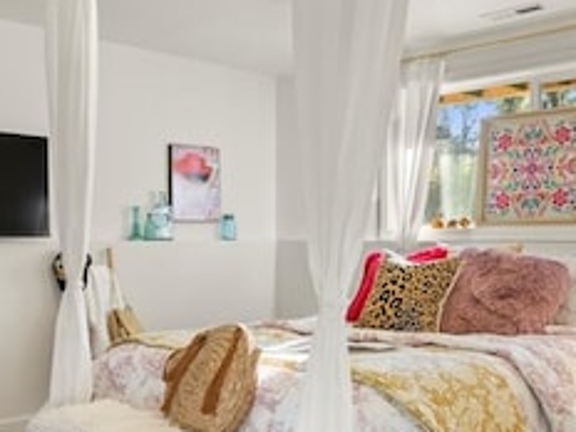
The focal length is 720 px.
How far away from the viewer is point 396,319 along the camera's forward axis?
335 cm

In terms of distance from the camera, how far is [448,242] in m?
4.44

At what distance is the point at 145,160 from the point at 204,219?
618 mm

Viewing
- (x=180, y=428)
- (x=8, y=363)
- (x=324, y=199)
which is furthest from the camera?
(x=8, y=363)

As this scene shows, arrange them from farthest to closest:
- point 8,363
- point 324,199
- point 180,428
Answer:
point 8,363, point 180,428, point 324,199

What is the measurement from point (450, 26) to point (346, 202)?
270cm

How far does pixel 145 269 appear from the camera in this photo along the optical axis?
4.54 metres

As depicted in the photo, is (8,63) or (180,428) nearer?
(180,428)

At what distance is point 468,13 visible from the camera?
391 centimetres

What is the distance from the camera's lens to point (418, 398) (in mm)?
2234

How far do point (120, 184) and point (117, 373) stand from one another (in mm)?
1937

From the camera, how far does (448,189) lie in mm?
4571

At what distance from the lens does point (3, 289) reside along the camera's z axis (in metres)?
3.95

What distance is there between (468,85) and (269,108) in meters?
1.61

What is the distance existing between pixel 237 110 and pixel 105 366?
2.74 metres

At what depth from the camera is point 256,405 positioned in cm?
232

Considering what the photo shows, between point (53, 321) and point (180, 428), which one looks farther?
point (53, 321)

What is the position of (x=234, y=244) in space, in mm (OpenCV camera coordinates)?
(-379, 211, 5085)

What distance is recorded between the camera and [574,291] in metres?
3.35

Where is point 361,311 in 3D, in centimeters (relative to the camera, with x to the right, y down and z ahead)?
(35, 47, 345)

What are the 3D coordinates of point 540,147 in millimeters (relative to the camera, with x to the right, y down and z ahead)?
(1444, -384, 4155)

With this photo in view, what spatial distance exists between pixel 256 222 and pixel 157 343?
2.56 metres
